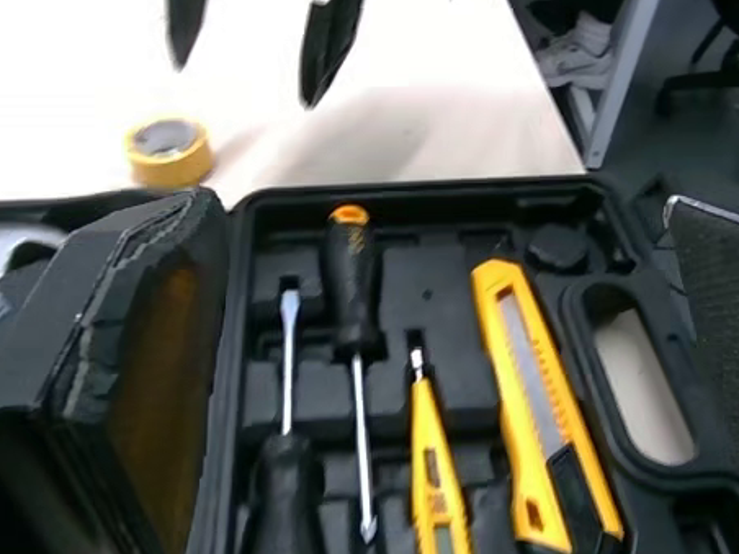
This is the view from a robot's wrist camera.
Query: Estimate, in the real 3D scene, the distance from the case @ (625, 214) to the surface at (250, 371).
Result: They're about 18.6 centimeters apart.
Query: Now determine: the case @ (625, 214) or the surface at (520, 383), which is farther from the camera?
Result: The more distant is the case @ (625, 214).
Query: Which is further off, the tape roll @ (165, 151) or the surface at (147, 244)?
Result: The farther one is the tape roll @ (165, 151).
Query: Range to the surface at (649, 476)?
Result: It's roughly 21.5 centimeters from the lens.
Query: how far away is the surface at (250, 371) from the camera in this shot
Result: Close to 24.9 centimeters.
